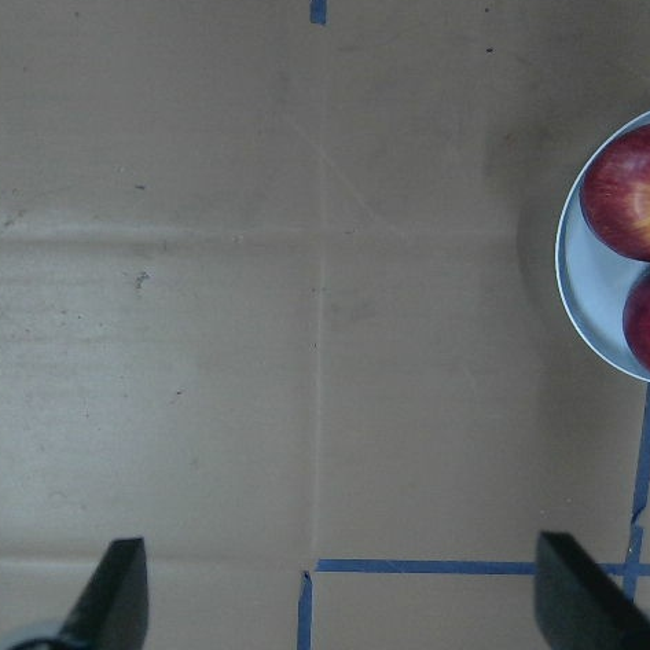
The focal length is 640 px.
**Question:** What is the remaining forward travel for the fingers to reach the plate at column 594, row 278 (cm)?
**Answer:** Close to 25.6cm.

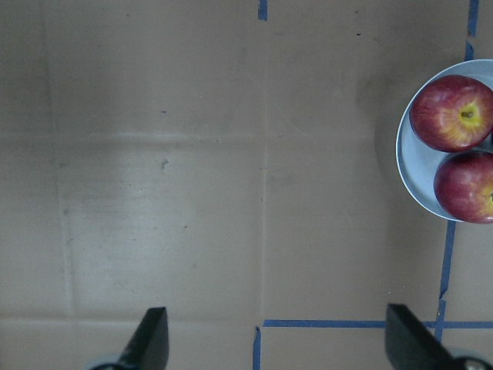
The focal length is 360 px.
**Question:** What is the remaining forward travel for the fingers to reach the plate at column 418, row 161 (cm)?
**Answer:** Close to 25.7cm.

